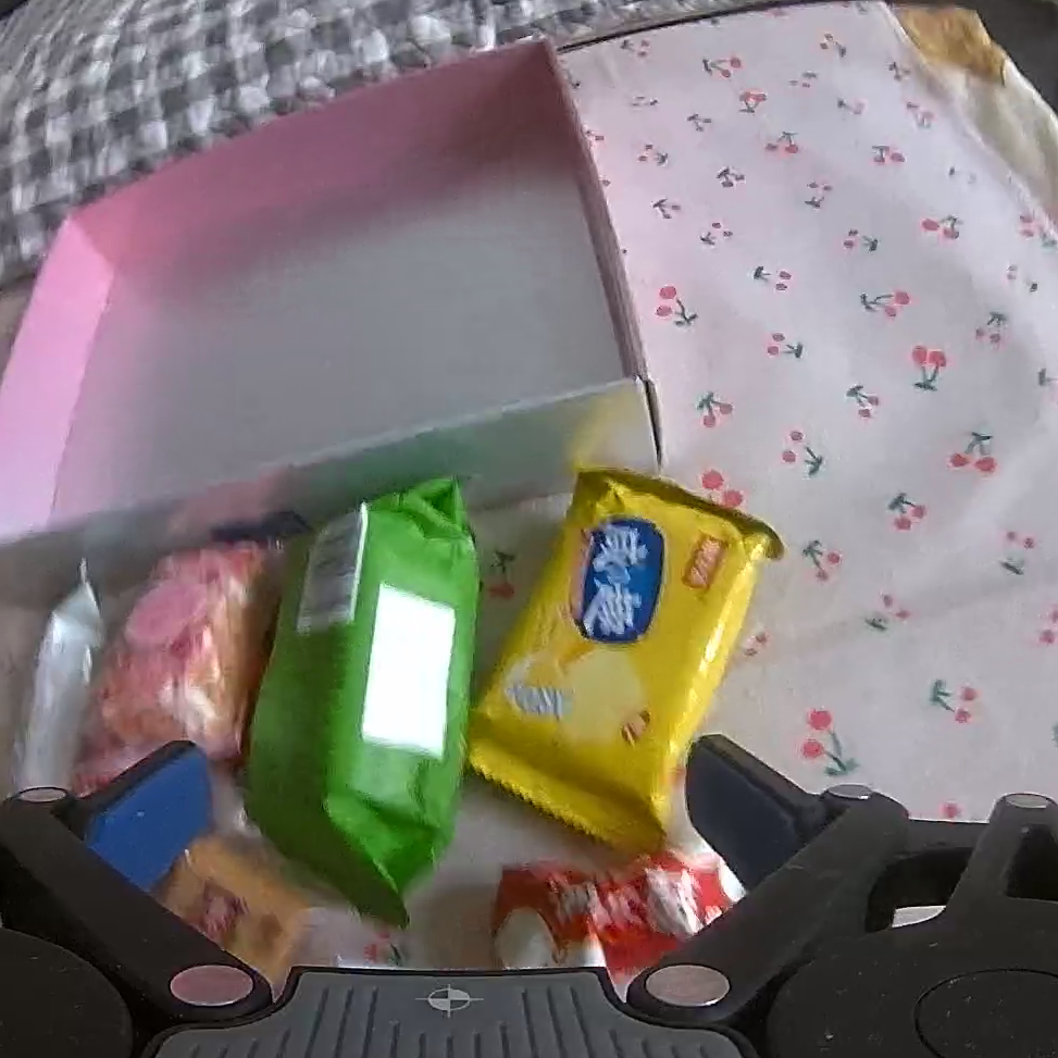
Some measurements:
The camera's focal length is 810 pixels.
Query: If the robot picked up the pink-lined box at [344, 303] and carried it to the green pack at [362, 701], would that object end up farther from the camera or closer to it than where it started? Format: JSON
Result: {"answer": "closer"}
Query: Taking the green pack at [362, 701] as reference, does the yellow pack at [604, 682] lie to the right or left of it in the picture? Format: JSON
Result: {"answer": "right"}
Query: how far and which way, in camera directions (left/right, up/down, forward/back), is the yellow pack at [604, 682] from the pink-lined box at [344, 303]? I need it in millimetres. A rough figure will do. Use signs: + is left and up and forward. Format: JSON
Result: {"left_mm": -80, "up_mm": -130, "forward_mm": -120}
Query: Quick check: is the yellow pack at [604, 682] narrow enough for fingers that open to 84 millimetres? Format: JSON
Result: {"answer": true}
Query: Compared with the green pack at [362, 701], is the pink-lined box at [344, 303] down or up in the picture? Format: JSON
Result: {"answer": "up"}
